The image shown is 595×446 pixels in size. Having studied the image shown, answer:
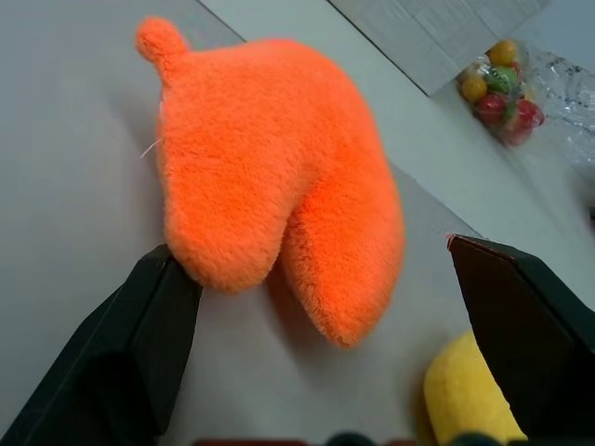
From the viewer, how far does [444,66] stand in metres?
0.302

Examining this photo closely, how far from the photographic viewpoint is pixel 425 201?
226 mm

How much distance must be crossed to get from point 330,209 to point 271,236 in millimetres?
27

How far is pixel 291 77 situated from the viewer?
10.2cm

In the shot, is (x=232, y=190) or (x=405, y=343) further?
(x=405, y=343)

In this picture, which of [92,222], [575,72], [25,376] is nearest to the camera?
[25,376]

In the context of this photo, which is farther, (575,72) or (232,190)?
(575,72)

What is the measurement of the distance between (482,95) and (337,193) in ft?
1.179

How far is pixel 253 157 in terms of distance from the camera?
0.293 feet

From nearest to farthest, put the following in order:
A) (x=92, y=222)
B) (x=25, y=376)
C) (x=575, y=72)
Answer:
(x=25, y=376) → (x=92, y=222) → (x=575, y=72)

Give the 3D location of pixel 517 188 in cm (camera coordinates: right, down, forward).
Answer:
(22.5, -3.8, 37.0)

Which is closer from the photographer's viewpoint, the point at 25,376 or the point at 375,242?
the point at 25,376

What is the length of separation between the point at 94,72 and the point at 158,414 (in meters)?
0.111

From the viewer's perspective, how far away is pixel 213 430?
97mm

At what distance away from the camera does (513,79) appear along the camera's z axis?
1.229 ft

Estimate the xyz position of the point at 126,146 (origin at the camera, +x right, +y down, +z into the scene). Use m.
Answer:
(-0.054, -0.025, 0.117)

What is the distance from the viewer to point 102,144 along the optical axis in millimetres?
112

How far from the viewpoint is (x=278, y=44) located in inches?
4.34

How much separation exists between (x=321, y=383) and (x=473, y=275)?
6.4cm

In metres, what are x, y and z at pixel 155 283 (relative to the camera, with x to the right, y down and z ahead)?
(-0.027, 0.011, 0.070)

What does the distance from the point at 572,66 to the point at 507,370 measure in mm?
398

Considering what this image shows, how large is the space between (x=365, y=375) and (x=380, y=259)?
53 mm

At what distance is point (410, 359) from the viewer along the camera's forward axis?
0.491 feet
